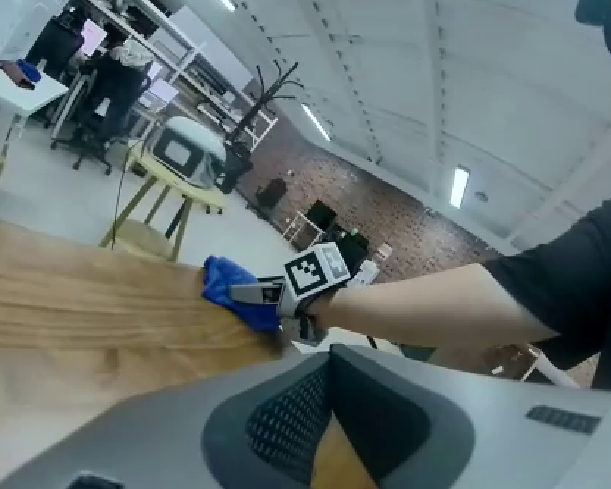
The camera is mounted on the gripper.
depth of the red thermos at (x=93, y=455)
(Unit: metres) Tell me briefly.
I'd need a view that shows the red thermos, and this one doesn't.

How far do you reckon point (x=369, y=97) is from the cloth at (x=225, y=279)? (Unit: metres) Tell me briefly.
Estimated: 3.79 m.

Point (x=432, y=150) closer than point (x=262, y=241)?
Yes.

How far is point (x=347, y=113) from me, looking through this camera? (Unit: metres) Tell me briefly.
3.91 m from the camera.

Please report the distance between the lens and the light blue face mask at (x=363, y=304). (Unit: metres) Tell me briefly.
I don't see the light blue face mask anywhere in the frame.

